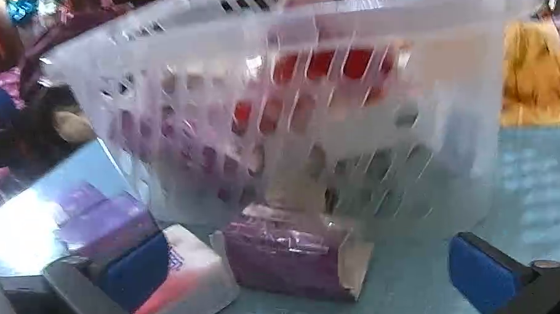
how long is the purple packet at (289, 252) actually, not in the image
~8 centimetres

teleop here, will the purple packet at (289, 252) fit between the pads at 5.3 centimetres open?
yes

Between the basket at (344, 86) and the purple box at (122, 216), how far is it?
~15 centimetres

